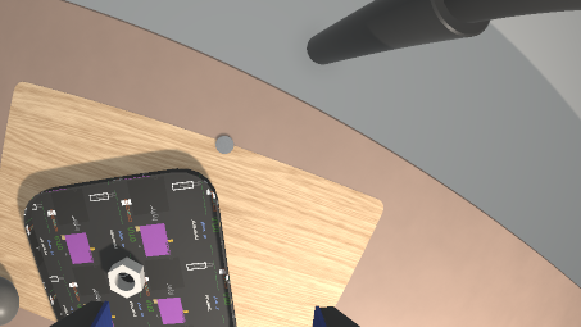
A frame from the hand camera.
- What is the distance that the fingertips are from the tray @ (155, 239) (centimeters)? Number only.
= 31.9
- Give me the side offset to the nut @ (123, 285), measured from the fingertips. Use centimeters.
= left 12.8
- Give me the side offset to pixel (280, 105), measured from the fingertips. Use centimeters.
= right 5.4
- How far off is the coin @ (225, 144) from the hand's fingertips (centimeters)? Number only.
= 29.4
